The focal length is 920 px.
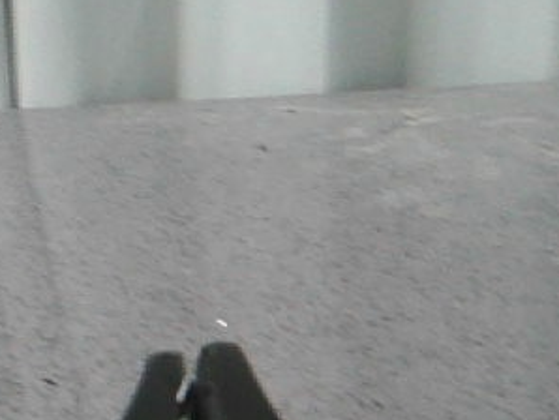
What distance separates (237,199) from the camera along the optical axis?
1.635 feet

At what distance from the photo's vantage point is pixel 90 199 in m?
0.504

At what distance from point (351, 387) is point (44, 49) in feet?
1.350

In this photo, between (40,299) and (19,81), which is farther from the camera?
(19,81)

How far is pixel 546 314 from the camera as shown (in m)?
0.382

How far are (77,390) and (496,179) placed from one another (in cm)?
27.0

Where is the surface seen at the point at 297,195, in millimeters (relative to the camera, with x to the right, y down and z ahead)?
(9, -8, 499)

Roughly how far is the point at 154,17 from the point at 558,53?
0.948 feet

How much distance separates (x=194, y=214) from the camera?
1.580 ft

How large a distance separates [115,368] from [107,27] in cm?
37.3

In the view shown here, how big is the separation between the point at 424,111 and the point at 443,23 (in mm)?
87

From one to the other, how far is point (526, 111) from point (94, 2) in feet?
1.002

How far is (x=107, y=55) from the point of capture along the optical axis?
2.203ft

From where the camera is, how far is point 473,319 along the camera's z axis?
1.243 feet

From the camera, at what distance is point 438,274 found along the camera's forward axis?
0.414 meters

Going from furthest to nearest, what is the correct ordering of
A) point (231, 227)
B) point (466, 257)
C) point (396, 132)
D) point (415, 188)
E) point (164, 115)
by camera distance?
point (164, 115) → point (396, 132) → point (415, 188) → point (231, 227) → point (466, 257)

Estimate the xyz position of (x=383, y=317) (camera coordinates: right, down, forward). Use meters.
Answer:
(0.042, 0.043, 0.382)

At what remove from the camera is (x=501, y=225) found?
1.506 ft

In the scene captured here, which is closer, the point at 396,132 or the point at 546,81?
the point at 396,132

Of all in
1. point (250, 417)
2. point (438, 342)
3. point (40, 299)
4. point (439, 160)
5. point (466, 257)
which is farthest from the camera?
point (439, 160)

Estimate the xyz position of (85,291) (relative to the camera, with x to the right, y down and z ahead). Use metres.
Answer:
(-0.086, 0.036, 0.407)

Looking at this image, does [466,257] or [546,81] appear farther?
[546,81]

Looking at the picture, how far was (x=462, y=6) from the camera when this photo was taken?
66.6 cm
